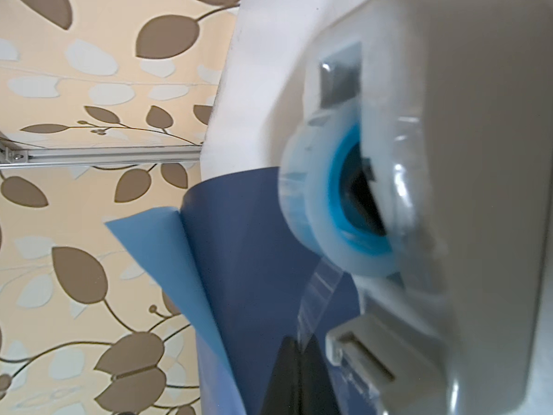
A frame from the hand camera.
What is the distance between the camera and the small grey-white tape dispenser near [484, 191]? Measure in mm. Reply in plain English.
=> The small grey-white tape dispenser near [484, 191] is at a depth of 72 mm.
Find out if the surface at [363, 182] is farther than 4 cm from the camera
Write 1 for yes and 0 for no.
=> 1
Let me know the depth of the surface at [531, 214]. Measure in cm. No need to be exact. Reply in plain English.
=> The surface at [531, 214] lies at roughly 8 cm from the camera.
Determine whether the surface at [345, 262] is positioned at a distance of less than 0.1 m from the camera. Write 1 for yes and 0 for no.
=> 1
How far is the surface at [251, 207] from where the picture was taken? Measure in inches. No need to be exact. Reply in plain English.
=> Measured from the camera, the surface at [251, 207] is 6 in away.
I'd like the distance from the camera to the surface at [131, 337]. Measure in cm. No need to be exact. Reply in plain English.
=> Seen from the camera, the surface at [131, 337] lies at a depth of 78 cm.
